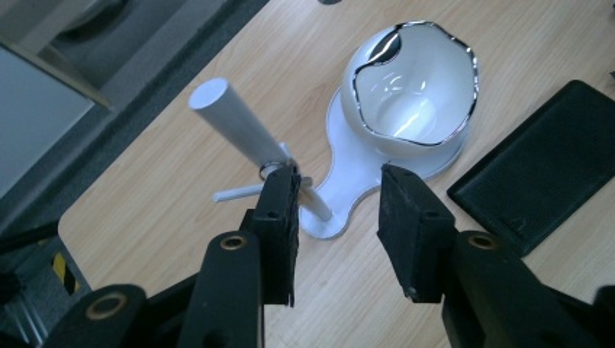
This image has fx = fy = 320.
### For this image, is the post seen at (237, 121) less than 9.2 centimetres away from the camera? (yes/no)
no

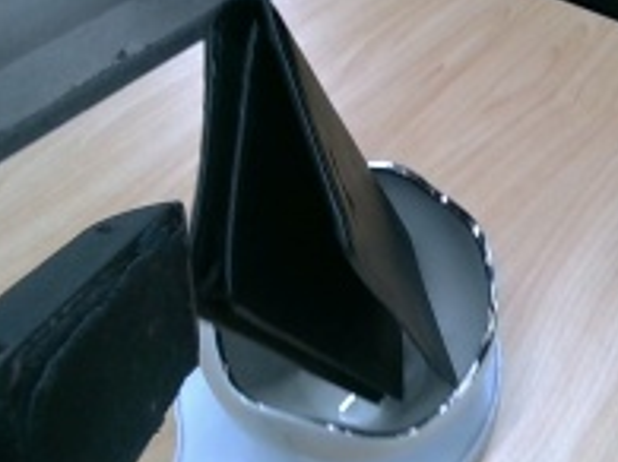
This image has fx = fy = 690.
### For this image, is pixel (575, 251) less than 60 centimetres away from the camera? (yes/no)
yes

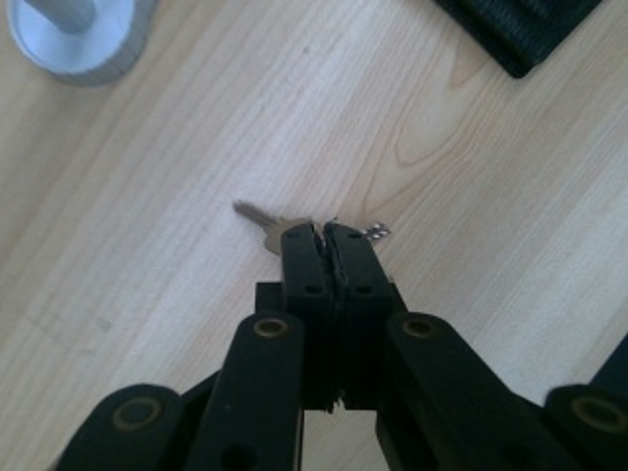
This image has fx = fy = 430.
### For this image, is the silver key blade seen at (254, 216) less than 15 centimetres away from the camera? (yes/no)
no

